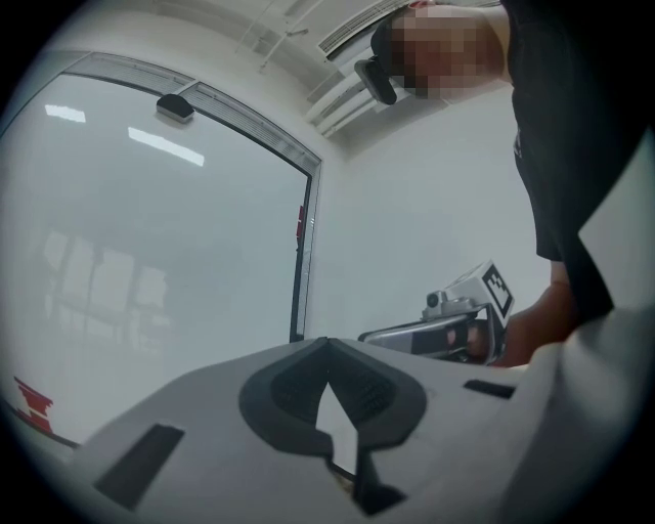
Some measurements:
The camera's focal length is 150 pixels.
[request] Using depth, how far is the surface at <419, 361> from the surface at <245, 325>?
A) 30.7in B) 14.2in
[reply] B
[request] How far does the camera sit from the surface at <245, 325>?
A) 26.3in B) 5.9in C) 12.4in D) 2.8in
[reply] C
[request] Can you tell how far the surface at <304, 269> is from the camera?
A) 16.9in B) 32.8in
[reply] B
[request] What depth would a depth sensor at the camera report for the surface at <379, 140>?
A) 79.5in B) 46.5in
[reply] B
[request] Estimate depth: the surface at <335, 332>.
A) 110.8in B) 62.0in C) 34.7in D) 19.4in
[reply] C
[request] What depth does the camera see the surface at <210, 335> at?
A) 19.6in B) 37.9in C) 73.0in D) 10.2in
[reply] D
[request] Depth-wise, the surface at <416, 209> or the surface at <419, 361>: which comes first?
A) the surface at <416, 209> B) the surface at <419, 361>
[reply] B
